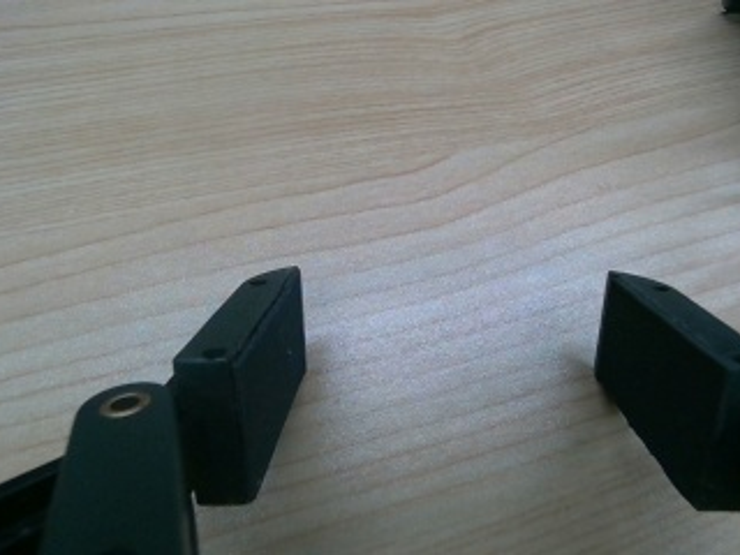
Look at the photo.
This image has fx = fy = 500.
Distance of pixel (505, 230) from the lens? I need it in cm. About 12.3cm.
What's the camera's distance to pixel (276, 72)? I need it in cm. About 15.5cm.
Relative to the camera, is pixel (160, 68) nearer than pixel (149, 287)? No.
i need the depth for pixel (687, 274)
I need it in cm. About 11.5cm.
